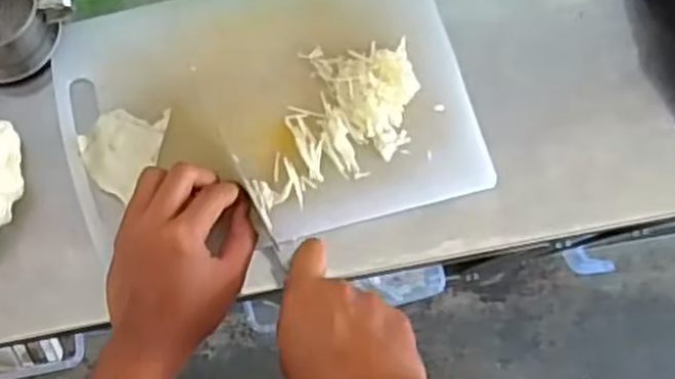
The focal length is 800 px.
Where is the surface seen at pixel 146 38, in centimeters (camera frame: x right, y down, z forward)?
(-14.6, -11.6, 59.6)

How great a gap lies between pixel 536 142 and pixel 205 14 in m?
0.27

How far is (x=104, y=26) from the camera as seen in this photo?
0.60 meters

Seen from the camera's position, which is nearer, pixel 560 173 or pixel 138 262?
pixel 138 262

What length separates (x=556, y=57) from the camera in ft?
2.18

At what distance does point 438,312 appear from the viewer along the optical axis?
140.8 cm

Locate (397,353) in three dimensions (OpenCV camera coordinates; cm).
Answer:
(3.4, 10.0, 49.7)

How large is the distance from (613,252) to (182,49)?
3.432ft

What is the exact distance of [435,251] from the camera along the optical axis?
24.03 inches

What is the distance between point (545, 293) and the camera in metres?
1.43

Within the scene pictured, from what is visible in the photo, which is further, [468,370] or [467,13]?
[468,370]

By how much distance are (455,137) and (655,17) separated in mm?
192

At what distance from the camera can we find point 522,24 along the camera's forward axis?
2.172 ft

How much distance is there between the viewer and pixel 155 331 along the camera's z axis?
19.89 inches

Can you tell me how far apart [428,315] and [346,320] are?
911 millimetres

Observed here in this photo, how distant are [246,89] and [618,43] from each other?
30.3 centimetres

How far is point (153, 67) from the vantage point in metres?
0.59

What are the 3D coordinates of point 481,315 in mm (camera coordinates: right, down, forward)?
(233, 212, 1412)

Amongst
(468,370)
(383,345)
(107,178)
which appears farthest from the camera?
(468,370)

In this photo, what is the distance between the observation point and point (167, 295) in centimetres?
51.3

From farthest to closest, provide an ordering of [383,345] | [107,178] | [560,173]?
1. [560,173]
2. [107,178]
3. [383,345]

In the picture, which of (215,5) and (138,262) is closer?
(138,262)

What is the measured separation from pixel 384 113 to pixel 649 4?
0.24 meters
